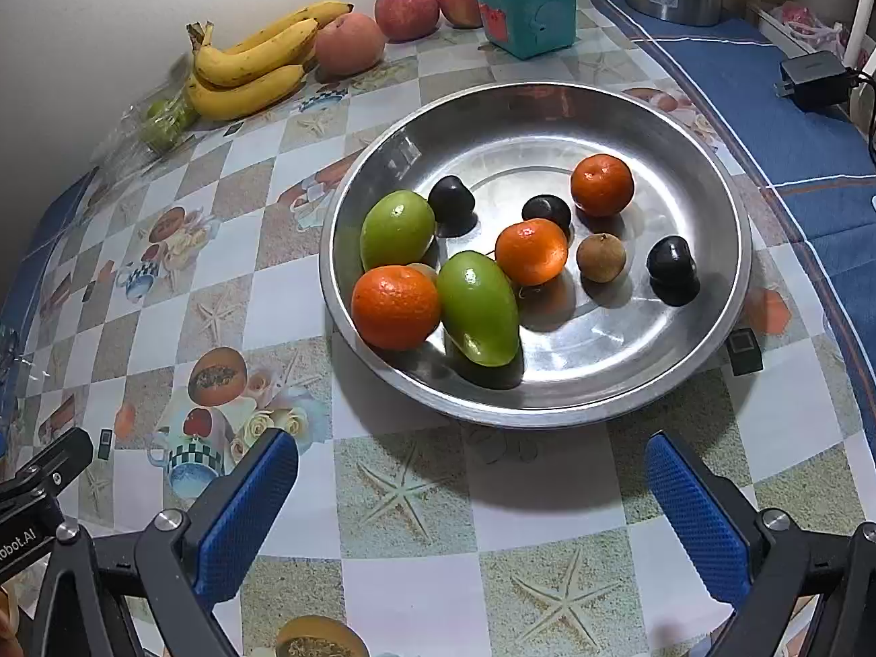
Prompt: which is narrower irl: the metal dish near (603,351) or the orange near (393,299)? Format: JSON
Response: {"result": "orange"}

Prompt: Tell me the move, in the camera's own directions (left/right, up/down, forward/back), that brings the teal box near (528,17) to where the orange near (393,299) is. Use cm. Count left and down and forward as positive. Format: JSON
Response: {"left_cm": 8.3, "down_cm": 25.0, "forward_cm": -11.7}

Prompt: State which way the metal dish near (603,351) must move sideways for it to be horizontally centred in the photo. Format: JSON
Response: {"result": "left"}

